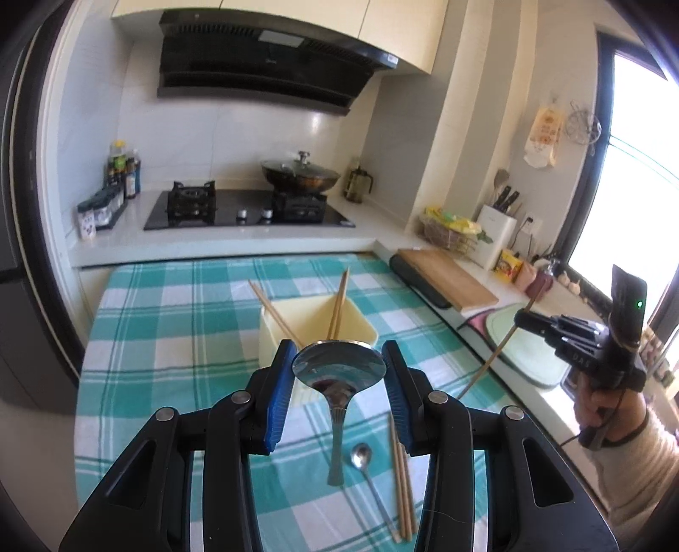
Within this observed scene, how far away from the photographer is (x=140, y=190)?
88.4cm

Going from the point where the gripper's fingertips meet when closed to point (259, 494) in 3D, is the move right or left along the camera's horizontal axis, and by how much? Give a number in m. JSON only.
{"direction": "left", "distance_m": 0.103}

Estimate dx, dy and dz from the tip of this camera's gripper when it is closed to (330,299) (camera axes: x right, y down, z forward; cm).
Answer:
(-1.2, -0.3, 33.1)

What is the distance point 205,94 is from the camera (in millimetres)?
763

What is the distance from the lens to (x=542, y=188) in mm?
792

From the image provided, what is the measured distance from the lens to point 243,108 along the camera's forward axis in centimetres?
94.0

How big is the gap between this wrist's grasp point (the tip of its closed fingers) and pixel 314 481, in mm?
295

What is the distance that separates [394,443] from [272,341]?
0.258 metres

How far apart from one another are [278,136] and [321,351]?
4.108 ft

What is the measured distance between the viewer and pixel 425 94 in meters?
0.880

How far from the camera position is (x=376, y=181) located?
1.249 meters

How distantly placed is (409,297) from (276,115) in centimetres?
99.8

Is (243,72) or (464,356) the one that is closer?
(464,356)

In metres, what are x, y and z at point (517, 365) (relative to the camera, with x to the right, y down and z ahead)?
(0.410, 0.192, 0.472)

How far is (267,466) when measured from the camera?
293 mm

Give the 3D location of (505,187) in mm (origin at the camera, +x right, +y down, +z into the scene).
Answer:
(686, -383, 858)

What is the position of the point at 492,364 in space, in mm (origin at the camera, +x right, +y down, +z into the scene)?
(381, 205, 536)

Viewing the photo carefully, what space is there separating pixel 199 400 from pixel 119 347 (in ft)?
0.688

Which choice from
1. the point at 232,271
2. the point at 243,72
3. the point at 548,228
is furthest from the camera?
the point at 548,228

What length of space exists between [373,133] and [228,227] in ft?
3.073

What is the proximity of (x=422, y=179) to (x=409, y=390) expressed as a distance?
3.528 feet

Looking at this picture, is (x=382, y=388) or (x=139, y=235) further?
(x=139, y=235)

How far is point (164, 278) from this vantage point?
56.5cm

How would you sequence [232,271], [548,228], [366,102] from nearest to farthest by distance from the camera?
[232,271]
[548,228]
[366,102]

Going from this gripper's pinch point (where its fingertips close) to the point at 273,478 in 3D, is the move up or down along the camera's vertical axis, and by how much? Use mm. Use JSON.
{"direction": "down", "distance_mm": 238}

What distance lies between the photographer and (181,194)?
2.577 feet
